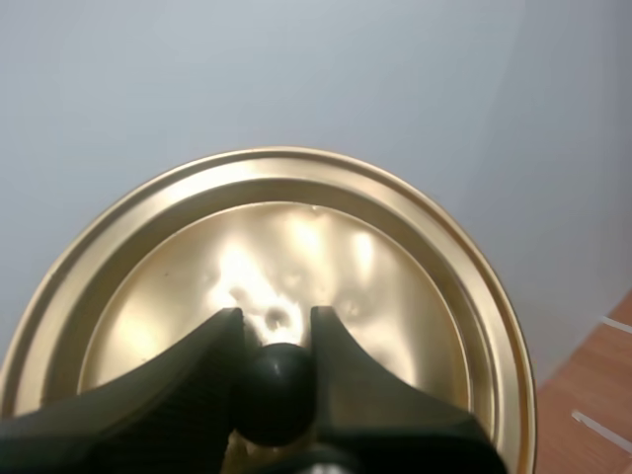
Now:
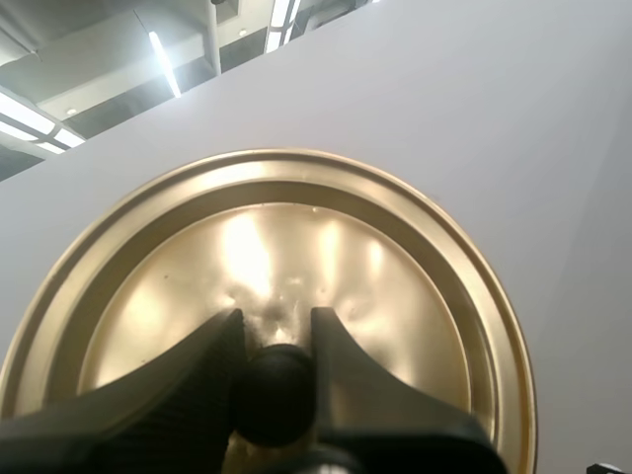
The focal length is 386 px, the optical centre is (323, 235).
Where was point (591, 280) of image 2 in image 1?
[518, 162]
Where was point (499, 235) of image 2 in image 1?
[424, 114]
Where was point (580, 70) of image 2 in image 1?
out of view
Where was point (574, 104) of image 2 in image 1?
out of view
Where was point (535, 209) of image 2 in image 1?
[462, 83]
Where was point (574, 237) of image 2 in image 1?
[502, 115]
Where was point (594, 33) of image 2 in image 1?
out of view
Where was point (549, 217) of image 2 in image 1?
[477, 93]
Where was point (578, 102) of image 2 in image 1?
out of view
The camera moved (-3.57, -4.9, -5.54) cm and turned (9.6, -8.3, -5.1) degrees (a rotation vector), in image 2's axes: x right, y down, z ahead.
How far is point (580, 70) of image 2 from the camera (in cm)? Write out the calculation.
In image 1: out of view, so can't triangulate
Depth by eye ≈ 48.9 cm
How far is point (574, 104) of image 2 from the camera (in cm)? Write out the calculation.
In image 1: out of view, so can't triangulate
Depth by eye ≈ 48.8 cm
